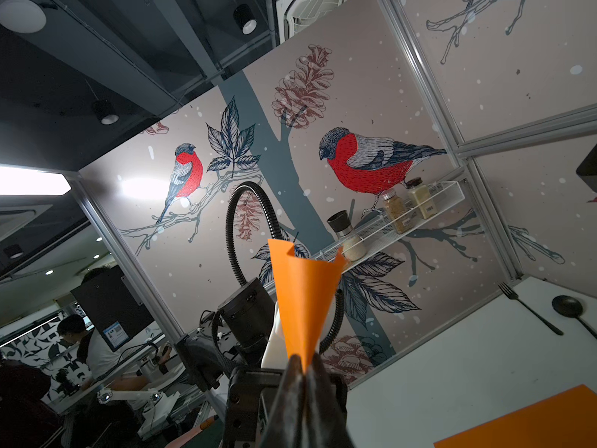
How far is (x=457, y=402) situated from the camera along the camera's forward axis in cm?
56.4

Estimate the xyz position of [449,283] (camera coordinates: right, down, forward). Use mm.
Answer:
(503, 184, 834)

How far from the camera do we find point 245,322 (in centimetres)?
28.7

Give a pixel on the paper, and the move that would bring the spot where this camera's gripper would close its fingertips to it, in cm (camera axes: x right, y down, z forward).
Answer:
[304, 303], offset (0.0, -2.5, -1.1)

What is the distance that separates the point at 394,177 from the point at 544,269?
0.49 m

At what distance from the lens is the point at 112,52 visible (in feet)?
7.26

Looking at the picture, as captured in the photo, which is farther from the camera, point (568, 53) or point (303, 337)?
point (568, 53)

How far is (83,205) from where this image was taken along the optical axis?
0.72 meters

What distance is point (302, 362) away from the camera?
0.280ft

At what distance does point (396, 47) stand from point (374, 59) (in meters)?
0.07

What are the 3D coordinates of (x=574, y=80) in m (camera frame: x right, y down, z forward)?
(0.500, -0.243, 0.446)

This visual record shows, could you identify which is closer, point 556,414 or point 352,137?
point 556,414

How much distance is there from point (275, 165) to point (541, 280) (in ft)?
2.74

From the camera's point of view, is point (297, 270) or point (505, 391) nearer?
point (297, 270)

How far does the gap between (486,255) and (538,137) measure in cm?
42.1

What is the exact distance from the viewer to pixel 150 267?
786 millimetres

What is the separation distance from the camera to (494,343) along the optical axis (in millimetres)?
635

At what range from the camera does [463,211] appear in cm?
81.3
